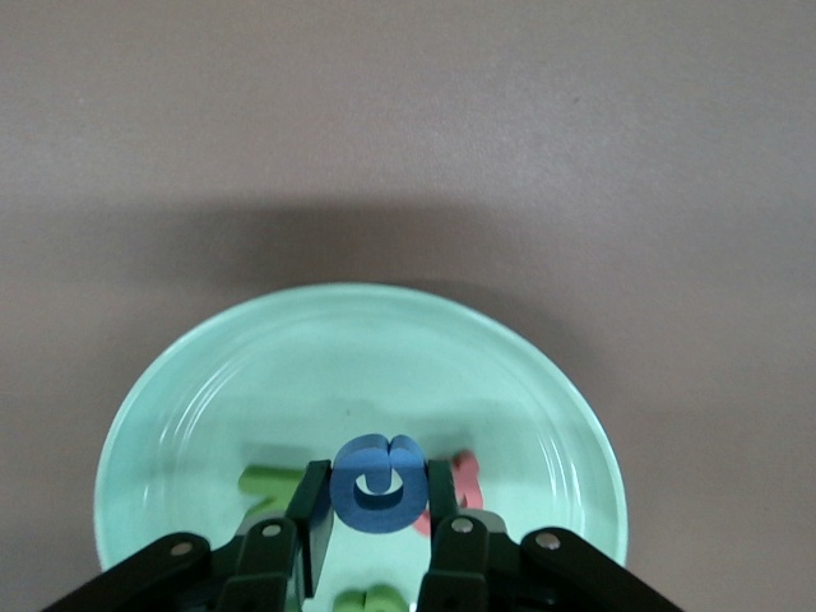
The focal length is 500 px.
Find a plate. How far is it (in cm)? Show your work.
Location: (296, 372)
Edges: (111, 427), (598, 422)
Size in pixels = sqrt((598 - 111)^2 + (427 - 422)^2) = 487 px
Physical size: about 17.7 cm
Distance = focal length * physical size / size in pixels = 500 * 17.7 / 487 = 18.2 cm
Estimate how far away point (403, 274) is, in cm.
18.7
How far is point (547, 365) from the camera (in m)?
0.175
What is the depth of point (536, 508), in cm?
20.1
